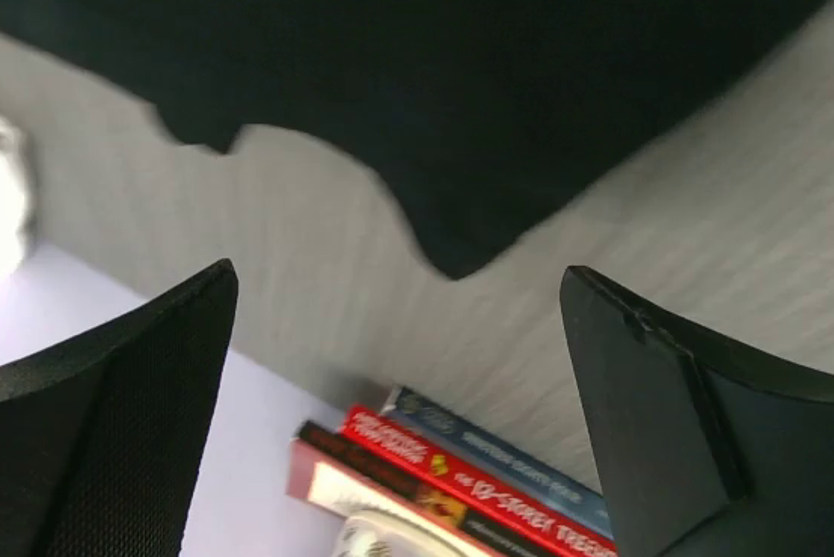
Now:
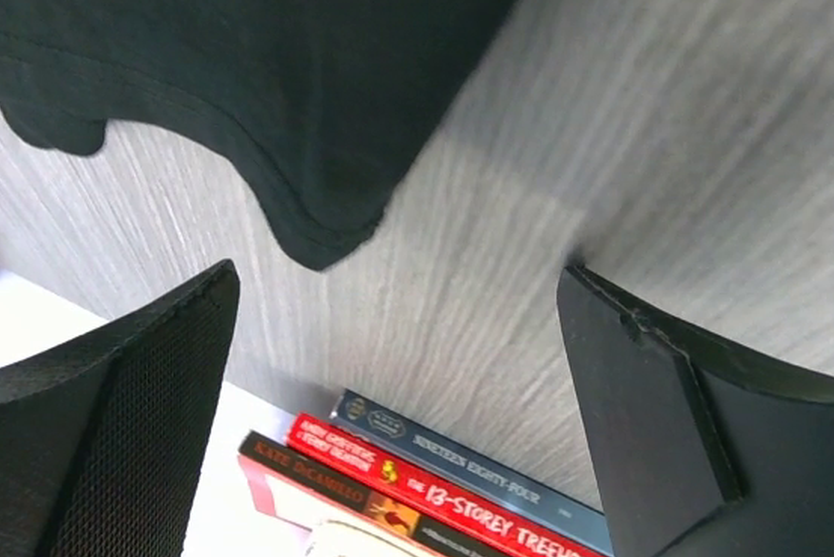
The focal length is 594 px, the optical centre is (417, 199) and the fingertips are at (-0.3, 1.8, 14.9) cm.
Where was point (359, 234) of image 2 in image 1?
[498, 251]
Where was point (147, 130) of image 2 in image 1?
[289, 136]
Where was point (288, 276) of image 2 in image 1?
[381, 278]
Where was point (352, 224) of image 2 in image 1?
[497, 241]
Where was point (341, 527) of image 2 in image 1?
[379, 515]
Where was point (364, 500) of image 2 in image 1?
[413, 491]
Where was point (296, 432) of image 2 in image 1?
[349, 423]
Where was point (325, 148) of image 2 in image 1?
[492, 173]
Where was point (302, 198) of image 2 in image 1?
[456, 214]
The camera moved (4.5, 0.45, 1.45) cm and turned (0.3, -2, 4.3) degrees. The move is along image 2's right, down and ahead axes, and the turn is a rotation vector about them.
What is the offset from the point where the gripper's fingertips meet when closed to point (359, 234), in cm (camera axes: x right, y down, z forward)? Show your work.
Match in image 1: (498, 251)
Lens distortion: small
Without the rotation = (498, 251) rotated by (-0.3, 2, -4.3) degrees = (523, 247)
Shift in x = 523 - 359 = 164 px
Pixels from centre = 523 - 417 = 106 px
Depth = (focal length × move right - pixels from centre × move ahead) / shift = (594 × 4.5 - 106 × 1.45) / 164 = (2673 - 153.7) / 164 = 2519.3 / 164 = 15.4 cm
Right of the camera = (x - centre x) × depth / focal length = (359 - 417) × 15.4 / 594 = -1.5 cm
Down from the camera = (y - centre y) × depth / focal length = (234 - 199) × 15.4 / 594 = 0.9 cm
From the fingertips = (right, down, depth) - fingertips = (-1.5, 0.9, 15.4) - (-0.3, 1.8, 14.9) = (-1.2, -0.9, 0.5) cm
Between the fingers? maybe
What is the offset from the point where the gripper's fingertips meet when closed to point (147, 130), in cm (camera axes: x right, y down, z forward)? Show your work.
Match in image 1: (289, 136)
Lens distortion: small
Without the rotation = (289, 136) rotated by (-0.3, 2, -4.3) degrees = (306, 148)
Shift in x = 306 - 147 = 159 px
Pixels from centre = 306 - 417 = -111 px
Depth = (focal length × move right - pixels from centre × move ahead) / shift = (594 × 4.5 - (-111) × 1.45) / 159 = (2673 - (-160.95)) / 159 = 2833.95 / 159 = 17.8 cm
Right of the camera = (x - centre x) × depth / focal length = (147 - 417) × 17.8 / 594 = -8.1 cm
Down from the camera = (y - centre y) × depth / focal length = (130 - 199) × 17.8 / 594 = -2.1 cm
From the fingertips = (right, down, depth) - fingertips = (-8.1, -2.1, 17.8) - (-0.3, 1.8, 14.9) = (-7.8, -3.9, 2.9) cm
Between the fingers? no
